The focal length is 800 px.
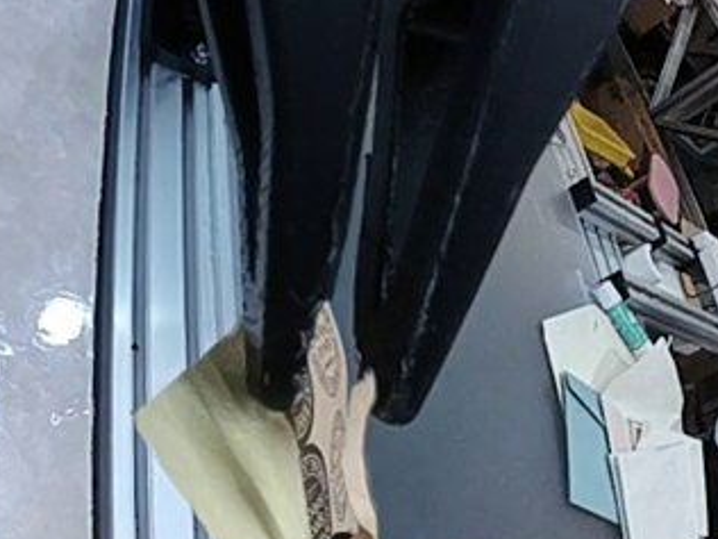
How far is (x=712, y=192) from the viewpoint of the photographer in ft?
11.61

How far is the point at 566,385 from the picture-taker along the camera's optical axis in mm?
605

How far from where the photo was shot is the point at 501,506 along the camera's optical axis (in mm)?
490

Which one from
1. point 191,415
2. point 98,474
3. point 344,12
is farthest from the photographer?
point 98,474

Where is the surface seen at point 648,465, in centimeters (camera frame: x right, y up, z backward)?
(23.7, -16.4, -62.3)

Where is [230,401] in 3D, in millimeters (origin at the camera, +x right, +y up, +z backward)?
(-15, -16, -95)

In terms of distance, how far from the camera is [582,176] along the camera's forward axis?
857 mm

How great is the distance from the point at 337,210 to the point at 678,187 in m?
3.23

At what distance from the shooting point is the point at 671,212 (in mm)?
2691

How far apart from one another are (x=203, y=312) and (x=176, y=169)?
8.6cm

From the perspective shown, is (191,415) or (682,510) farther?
(682,510)

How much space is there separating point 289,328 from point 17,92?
0.34 metres

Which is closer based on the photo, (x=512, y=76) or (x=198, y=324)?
(x=512, y=76)

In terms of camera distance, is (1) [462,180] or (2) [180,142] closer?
(1) [462,180]

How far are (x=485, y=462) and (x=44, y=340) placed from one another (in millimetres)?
291

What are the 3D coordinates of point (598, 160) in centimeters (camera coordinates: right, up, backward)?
(85.5, 37.2, -276.1)

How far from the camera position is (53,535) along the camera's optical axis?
288 mm

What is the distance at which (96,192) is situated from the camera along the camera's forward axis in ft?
1.25

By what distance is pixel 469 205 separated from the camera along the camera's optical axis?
3.31 inches

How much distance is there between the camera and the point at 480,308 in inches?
22.78

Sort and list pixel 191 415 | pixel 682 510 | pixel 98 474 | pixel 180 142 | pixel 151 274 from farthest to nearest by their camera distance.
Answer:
1. pixel 682 510
2. pixel 180 142
3. pixel 151 274
4. pixel 98 474
5. pixel 191 415

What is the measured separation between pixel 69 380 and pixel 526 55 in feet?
0.96

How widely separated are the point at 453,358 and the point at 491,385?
0.04 meters
